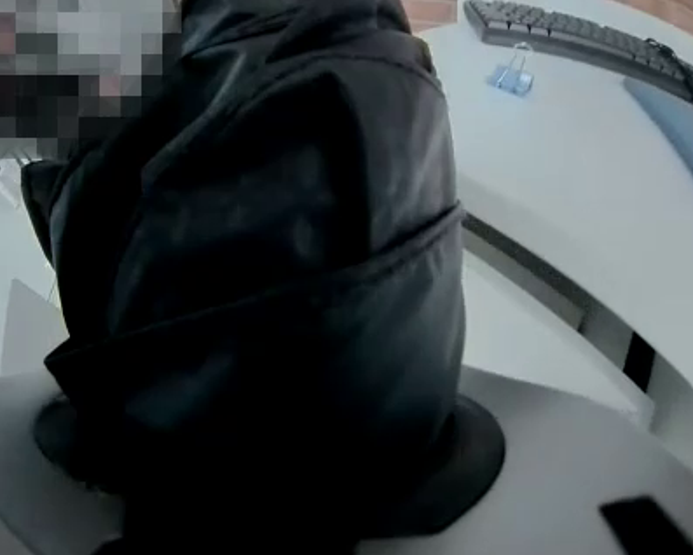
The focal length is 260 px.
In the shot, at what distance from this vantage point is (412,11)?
512 mm

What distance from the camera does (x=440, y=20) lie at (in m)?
0.495

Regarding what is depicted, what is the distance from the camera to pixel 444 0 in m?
0.449

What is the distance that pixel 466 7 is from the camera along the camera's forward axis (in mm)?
239
